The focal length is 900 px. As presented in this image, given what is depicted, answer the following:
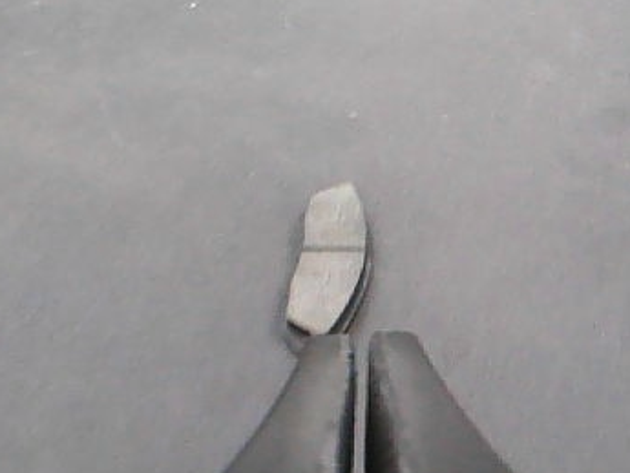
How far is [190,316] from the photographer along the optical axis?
0.445m

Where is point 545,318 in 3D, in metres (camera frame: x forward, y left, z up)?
(0.420, -0.107, -0.038)

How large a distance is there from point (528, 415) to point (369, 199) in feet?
0.499

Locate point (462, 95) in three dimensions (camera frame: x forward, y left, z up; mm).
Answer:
(542, -90, 86)

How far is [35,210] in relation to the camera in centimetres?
51.0

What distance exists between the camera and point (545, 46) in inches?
22.42

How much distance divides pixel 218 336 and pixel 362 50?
241 mm

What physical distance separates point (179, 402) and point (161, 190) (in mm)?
142

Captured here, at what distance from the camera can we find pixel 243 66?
587 mm

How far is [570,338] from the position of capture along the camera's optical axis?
0.411 m

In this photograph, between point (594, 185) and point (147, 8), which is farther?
point (147, 8)

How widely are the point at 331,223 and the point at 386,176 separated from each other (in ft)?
0.183

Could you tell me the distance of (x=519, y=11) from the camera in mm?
601

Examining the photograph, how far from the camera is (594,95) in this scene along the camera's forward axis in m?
0.529

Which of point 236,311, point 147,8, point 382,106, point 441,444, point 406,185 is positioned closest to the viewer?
point 441,444

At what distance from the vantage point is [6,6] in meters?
0.670

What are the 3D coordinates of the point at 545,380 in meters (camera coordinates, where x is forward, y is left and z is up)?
(0.397, -0.101, -0.063)

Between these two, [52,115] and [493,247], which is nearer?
[493,247]

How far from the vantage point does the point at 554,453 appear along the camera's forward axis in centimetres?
37.4

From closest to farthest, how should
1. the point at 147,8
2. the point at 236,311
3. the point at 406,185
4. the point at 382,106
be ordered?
1. the point at 236,311
2. the point at 406,185
3. the point at 382,106
4. the point at 147,8

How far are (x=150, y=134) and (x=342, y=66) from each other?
0.129m

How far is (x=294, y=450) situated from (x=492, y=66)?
502 millimetres
